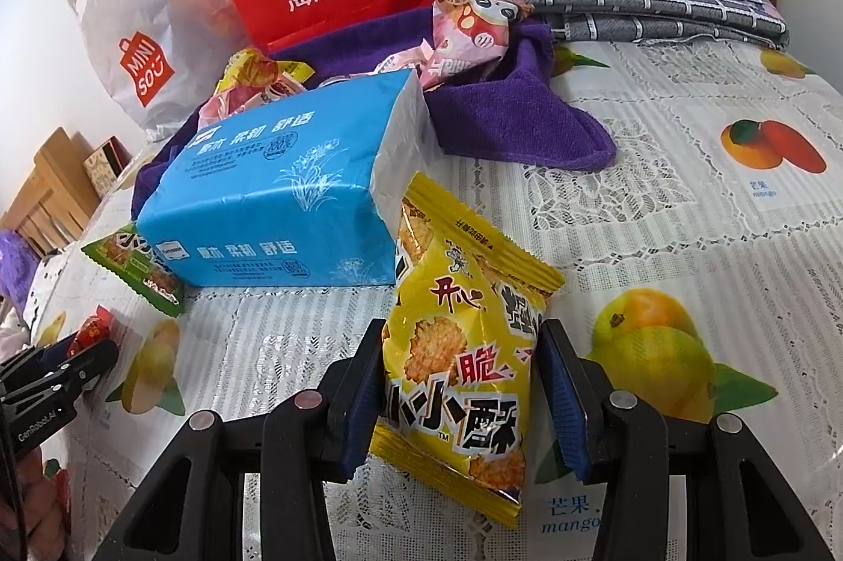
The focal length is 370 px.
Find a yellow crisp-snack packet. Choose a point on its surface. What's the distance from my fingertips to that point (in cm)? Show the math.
Where the fingertips would meet: pixel (468, 336), depth ≈ 12.9 cm
Yellow crisp-snack packet: pixel (459, 334), depth ≈ 9.0 cm
Forward = object depth - fingertip depth = 9.0 - 12.9 = -3.9 cm
Right of the fingertips ≈ -0.3 cm
Down from the fingertips ≈ -1.2 cm
Distance = √(forward² + right² + down²) = √((-3.9)² + (-0.3)² + (-1.2)²) = 4.1 cm
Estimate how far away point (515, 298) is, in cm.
10.4
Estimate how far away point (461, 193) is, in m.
0.18
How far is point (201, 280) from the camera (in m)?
0.17
